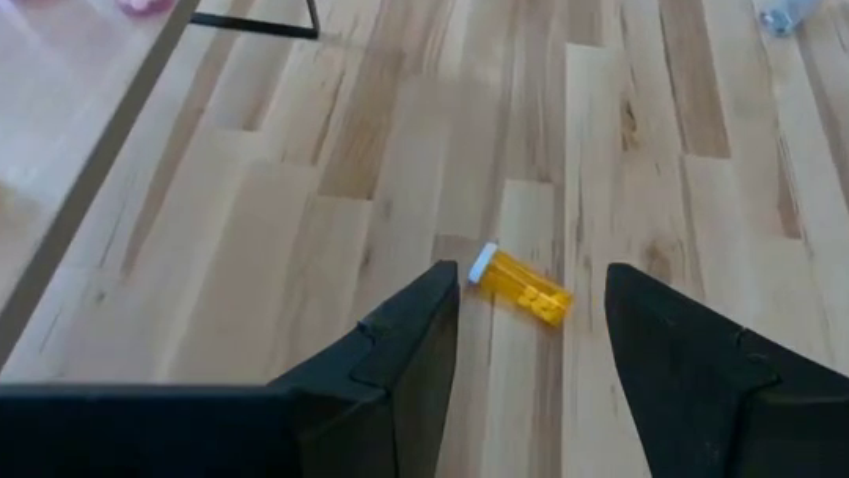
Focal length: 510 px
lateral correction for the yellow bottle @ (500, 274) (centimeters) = left by 0.8
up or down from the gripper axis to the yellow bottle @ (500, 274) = down
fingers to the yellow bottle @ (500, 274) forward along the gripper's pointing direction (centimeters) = 18.3
